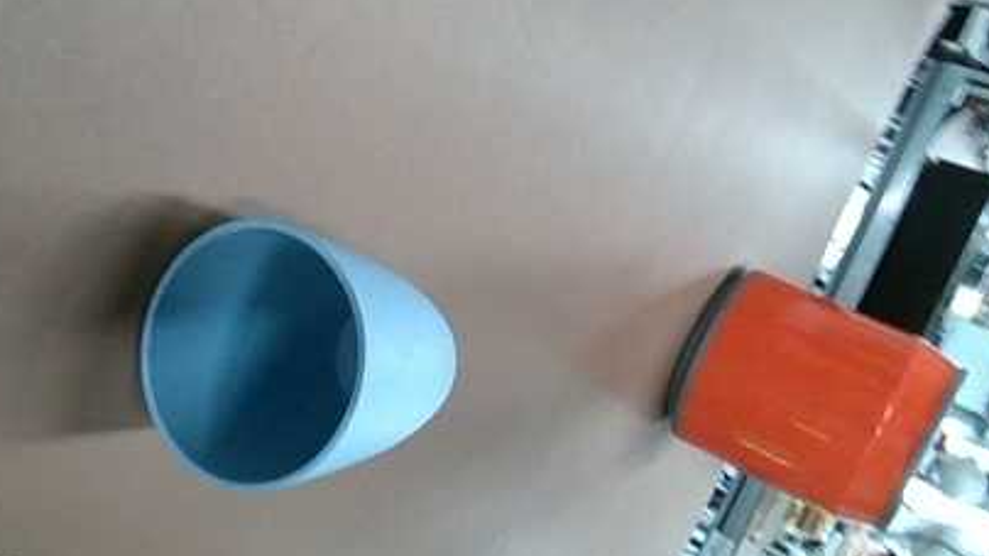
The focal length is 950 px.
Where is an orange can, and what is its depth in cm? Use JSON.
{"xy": [791, 388], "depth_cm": 80.7}
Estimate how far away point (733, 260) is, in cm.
86.8
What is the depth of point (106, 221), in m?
0.261
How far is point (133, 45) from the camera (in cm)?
24.4
